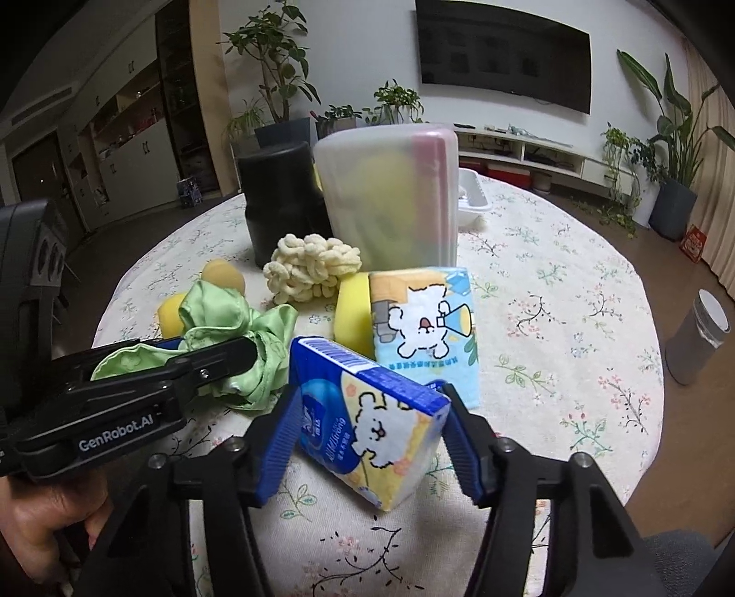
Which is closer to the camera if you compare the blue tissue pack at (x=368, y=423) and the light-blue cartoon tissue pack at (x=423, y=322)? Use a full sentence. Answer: Between the blue tissue pack at (x=368, y=423) and the light-blue cartoon tissue pack at (x=423, y=322), the lens is nearest to the blue tissue pack.
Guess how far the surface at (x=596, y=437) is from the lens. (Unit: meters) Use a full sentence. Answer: From the viewpoint of this photo, the surface at (x=596, y=437) is 0.116 meters away.
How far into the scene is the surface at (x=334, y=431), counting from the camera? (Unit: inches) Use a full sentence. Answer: The distance between the lens and the surface at (x=334, y=431) is 4.1 inches.
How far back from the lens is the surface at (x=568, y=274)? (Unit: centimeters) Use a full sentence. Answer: The distance from the camera to the surface at (x=568, y=274) is 22.7 centimeters.
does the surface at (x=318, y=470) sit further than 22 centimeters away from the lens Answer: no
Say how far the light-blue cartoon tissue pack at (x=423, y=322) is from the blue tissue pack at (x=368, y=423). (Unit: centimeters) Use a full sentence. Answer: The distance separating the light-blue cartoon tissue pack at (x=423, y=322) and the blue tissue pack at (x=368, y=423) is roughly 5.5 centimeters.
